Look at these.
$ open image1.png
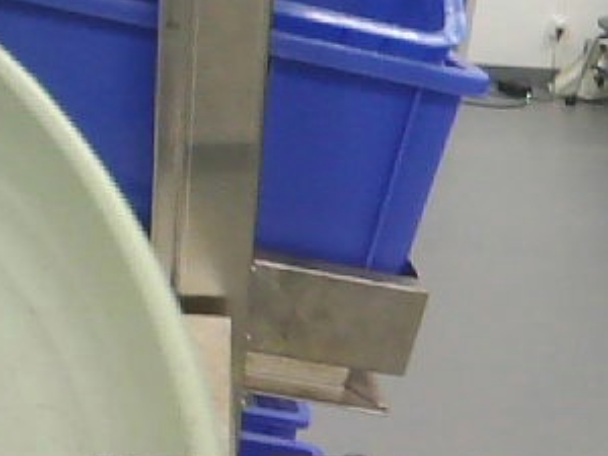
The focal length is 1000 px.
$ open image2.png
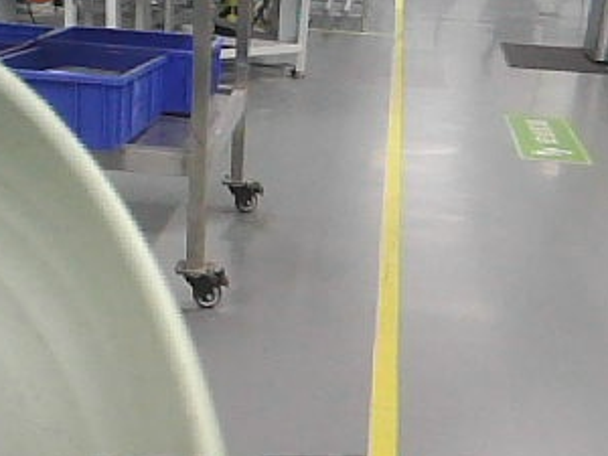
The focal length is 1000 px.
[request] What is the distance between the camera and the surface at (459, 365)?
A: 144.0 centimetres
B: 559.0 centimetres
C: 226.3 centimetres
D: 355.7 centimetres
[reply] C
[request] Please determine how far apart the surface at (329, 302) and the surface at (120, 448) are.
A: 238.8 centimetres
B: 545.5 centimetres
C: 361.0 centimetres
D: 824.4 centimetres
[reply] A
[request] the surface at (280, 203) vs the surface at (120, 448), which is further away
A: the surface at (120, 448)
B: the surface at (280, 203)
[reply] B
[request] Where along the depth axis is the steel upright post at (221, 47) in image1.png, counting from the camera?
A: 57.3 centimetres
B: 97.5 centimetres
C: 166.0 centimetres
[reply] A
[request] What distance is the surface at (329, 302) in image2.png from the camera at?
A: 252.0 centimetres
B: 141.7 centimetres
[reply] A
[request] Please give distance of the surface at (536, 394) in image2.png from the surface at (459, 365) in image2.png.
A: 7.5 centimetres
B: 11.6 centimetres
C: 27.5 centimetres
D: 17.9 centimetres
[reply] D
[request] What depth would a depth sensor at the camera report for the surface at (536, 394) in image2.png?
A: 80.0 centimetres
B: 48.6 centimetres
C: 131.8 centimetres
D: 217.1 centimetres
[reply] D
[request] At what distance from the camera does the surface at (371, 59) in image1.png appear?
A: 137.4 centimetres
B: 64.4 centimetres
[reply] B
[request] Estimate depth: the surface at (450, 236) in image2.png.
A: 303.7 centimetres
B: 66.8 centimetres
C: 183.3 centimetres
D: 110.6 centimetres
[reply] A
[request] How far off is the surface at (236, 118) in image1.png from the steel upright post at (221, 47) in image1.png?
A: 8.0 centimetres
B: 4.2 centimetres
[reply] B
